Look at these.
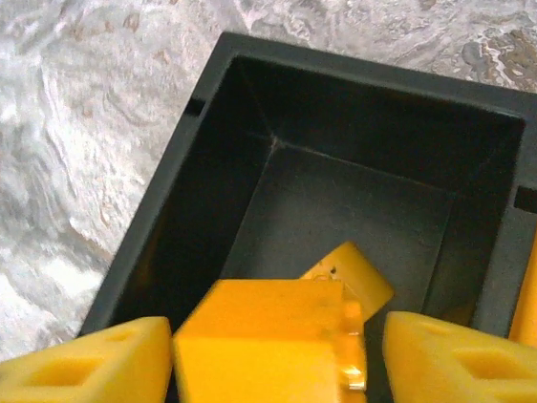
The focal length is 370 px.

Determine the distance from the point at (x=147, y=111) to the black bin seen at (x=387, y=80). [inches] 6.5
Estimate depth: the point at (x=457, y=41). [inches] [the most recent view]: 8.1
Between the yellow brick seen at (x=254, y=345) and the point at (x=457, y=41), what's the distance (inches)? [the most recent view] 8.0
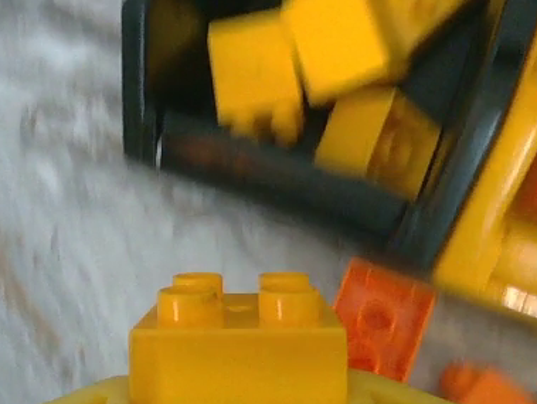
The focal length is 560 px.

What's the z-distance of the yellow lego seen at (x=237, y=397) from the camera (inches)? 2.9
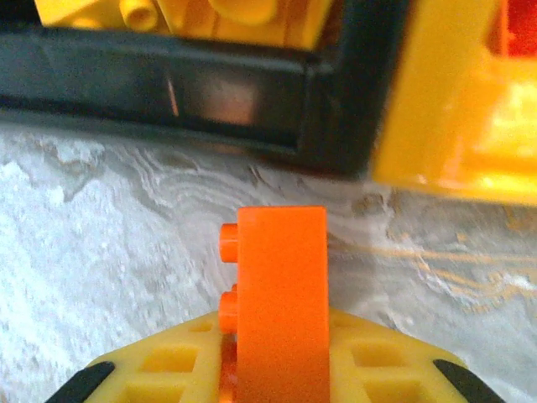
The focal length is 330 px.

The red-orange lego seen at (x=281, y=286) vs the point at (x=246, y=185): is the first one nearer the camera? Yep.
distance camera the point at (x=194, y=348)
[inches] 2.8
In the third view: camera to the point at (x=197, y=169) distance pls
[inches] 4.3
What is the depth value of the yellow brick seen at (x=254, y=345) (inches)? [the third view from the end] 3.5
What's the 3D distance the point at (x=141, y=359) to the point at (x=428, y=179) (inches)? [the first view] 6.0
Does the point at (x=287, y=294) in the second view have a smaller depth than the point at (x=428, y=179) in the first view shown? Yep.
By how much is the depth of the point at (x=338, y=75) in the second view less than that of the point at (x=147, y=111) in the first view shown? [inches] 1.4
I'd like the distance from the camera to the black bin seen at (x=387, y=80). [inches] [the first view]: 4.9
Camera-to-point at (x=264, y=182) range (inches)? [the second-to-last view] 7.7
